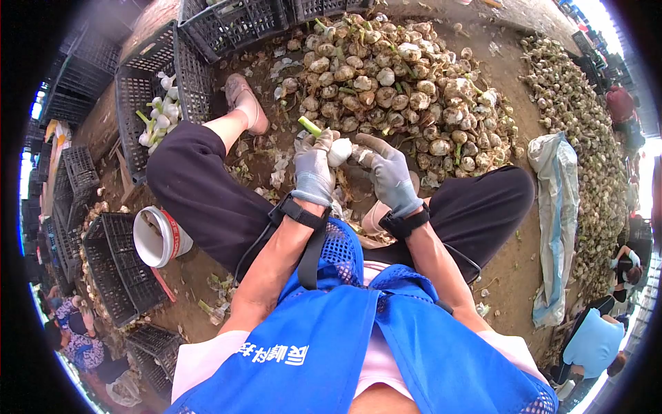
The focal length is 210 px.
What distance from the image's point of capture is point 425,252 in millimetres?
318

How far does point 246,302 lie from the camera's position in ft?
0.876

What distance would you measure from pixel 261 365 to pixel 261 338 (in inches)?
1.59

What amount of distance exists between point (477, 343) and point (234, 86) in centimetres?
80.3

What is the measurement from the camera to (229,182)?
1.028ft

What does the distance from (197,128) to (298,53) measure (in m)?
0.482

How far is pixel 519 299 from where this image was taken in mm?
689

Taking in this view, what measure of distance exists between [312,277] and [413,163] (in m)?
0.528

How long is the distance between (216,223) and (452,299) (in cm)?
39.0

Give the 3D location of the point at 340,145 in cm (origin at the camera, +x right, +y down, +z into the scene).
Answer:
(-0.9, -9.9, 35.5)

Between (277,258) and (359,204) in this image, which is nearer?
(277,258)

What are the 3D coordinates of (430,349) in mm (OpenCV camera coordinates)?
(71, 121, 138)

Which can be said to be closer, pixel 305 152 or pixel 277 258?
pixel 277 258

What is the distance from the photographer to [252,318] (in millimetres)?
242

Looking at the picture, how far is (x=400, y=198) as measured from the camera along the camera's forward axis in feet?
1.063

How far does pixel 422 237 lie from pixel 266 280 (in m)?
0.248

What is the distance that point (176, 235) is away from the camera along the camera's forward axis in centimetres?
53.2

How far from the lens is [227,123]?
1.397 ft

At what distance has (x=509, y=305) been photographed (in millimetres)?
682

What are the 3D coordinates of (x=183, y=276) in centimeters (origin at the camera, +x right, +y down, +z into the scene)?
(-66.1, 29.4, 65.1)
